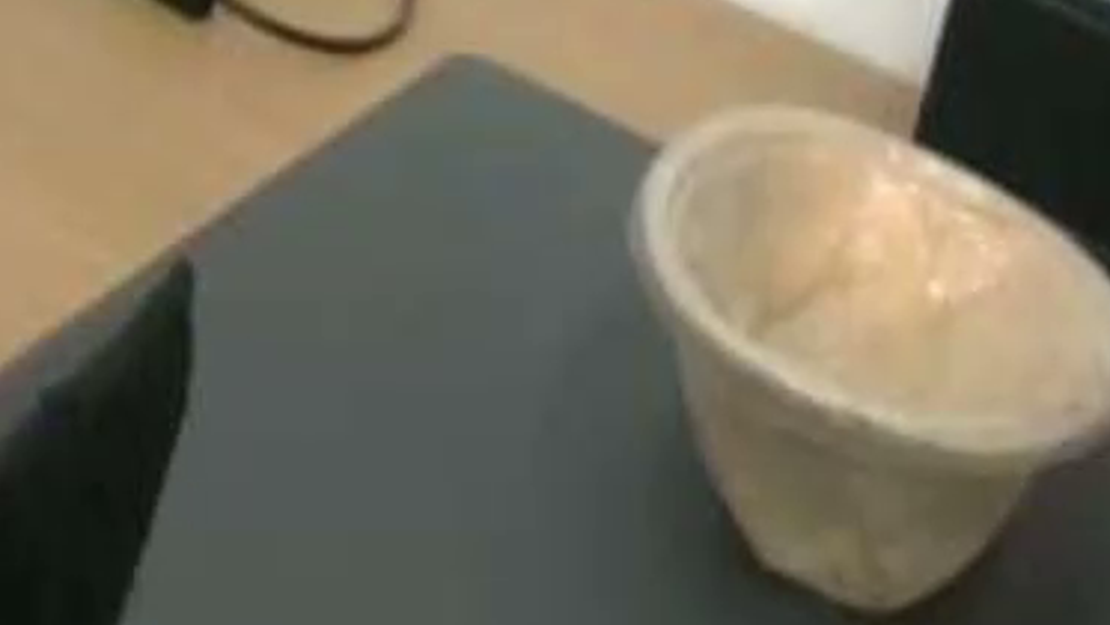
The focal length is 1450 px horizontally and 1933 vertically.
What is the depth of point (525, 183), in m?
0.592
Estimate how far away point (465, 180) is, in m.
0.582
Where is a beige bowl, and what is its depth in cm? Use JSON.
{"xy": [897, 343], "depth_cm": 49.9}
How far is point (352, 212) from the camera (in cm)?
53.2
